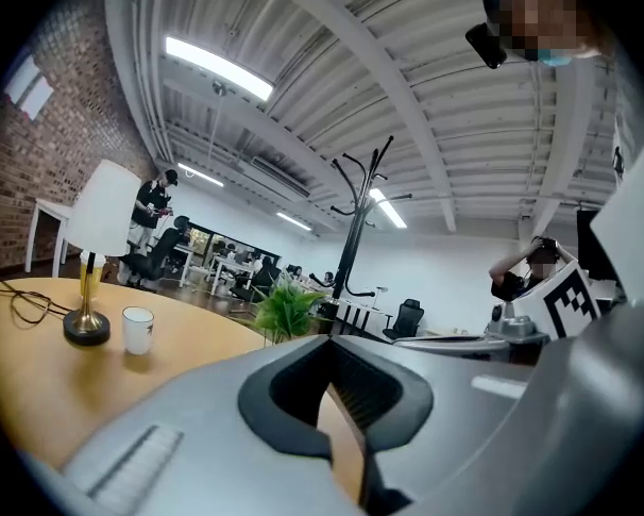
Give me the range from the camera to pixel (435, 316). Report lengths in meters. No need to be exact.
2.6 m

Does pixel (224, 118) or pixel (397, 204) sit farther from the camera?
pixel (397, 204)

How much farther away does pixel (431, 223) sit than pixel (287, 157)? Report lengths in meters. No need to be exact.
0.4 m

